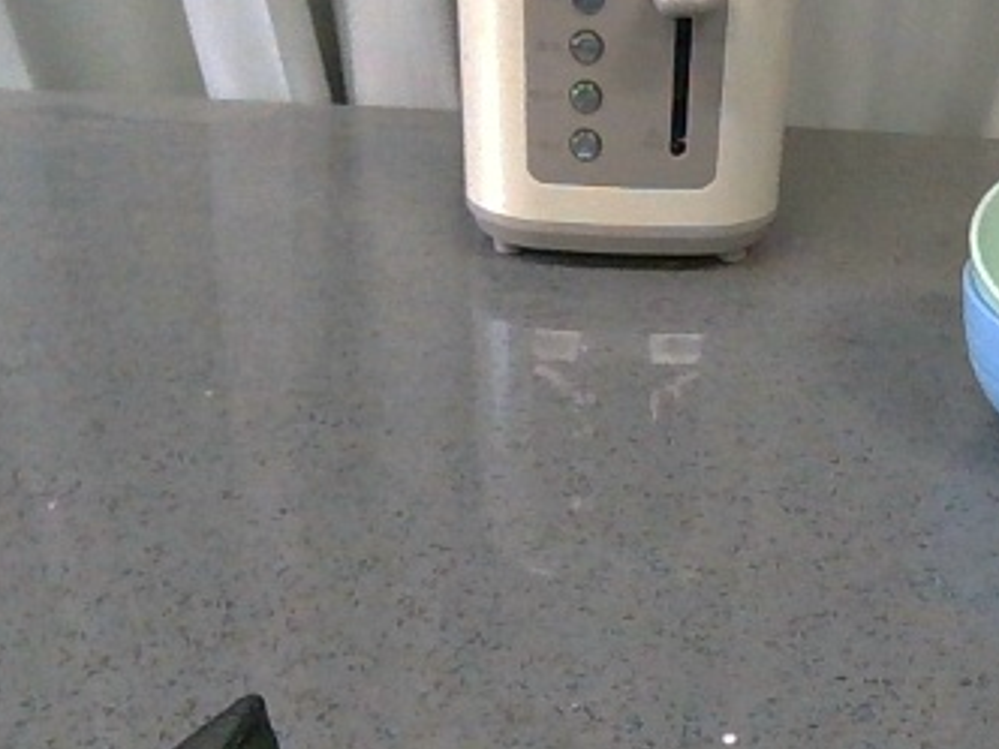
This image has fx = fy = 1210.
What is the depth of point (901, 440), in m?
0.447
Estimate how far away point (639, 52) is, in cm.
51.0
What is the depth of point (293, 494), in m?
0.403
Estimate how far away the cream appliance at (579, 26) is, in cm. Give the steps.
True size ≈ 14.2 cm
Opposite edges: (461, 22), (788, 34)
Size in pixels = √((788 - 461)² + (34 - 22)²) = 327 px
Depth = focal length · true size / size in pixels = 1210 · 14.2 / 327 = 52.5 cm
